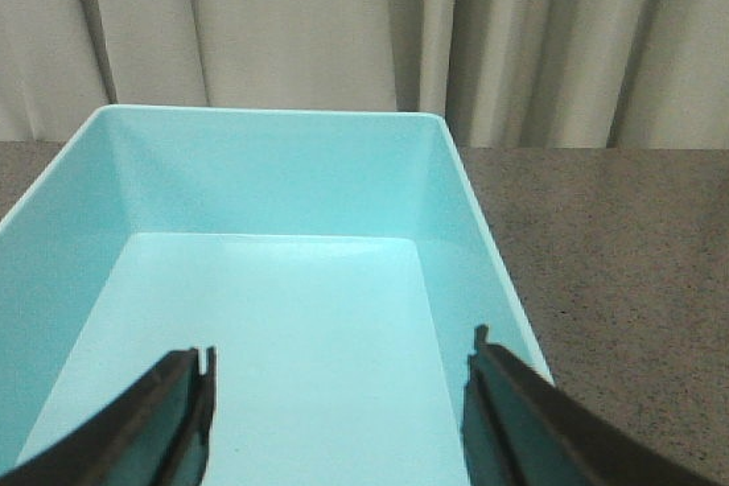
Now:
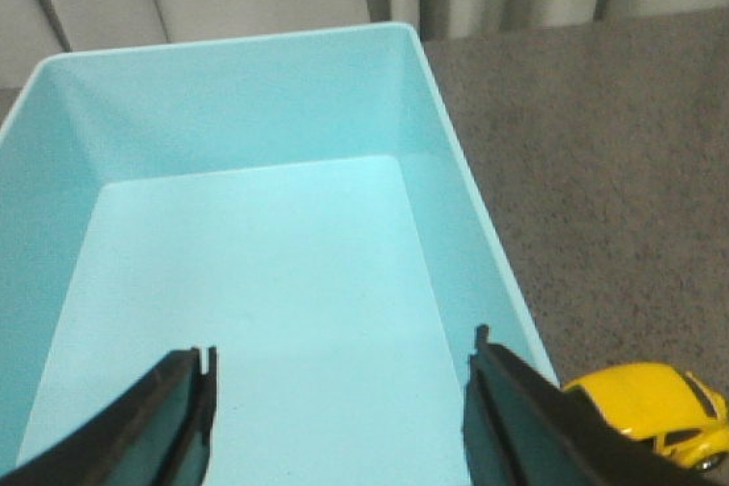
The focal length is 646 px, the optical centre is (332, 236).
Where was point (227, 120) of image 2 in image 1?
[260, 186]
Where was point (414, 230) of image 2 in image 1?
[426, 309]
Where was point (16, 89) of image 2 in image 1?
[63, 141]
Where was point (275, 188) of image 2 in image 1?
[295, 255]
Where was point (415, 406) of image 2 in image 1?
[416, 473]
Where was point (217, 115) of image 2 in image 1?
[251, 180]
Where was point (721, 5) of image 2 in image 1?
[727, 148]
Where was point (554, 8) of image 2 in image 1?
[569, 133]
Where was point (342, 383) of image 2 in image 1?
[345, 443]
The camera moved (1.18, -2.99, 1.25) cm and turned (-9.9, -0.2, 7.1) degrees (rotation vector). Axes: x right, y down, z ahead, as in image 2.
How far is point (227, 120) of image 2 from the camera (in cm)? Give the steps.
Same point in image 1: (260, 186)
Lens distortion: small
With the camera's turn undone = (260, 186) rotated by (9.9, 0.2, -7.1) degrees = (247, 81)
Disparity in y = 81 − 120 = -39 px
Pixels from centre = 81 − 236 = -155 px
Depth = (focal length × move down − pixels from centre × move ahead) / disparity = (646 × (-2.99) − (-155) × 1.25) / (-39) = (-1931.54 − (-193.75)) / (-39) = -1737.79 / (-39) = 44.6 cm
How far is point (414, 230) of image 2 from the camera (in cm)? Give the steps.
Same point in image 1: (426, 309)
Lens distortion: small
With the camera's turn undone = (426, 309) rotated by (9.9, 0.2, -7.1) degrees = (429, 185)
Disparity in y = 185 − 230 = -45 px
Pixels from centre = 185 − 236 = -51 px
Depth = (focal length × move down − pixels from centre × move ahead) / disparity = (646 × (-2.99) − (-51) × 1.25) / (-45) = (-1931.54 − (-63.75)) / (-45) = -1867.79 / (-45) = 41.5 cm
